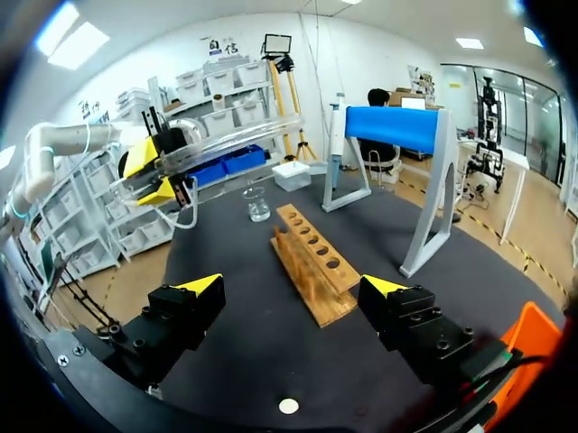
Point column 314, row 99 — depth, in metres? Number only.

2.34

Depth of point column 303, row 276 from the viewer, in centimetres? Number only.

28

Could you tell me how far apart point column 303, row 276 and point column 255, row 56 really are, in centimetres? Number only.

261

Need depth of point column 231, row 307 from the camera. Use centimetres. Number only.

30

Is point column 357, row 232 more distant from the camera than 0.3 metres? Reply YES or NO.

YES

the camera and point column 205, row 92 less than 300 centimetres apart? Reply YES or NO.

YES

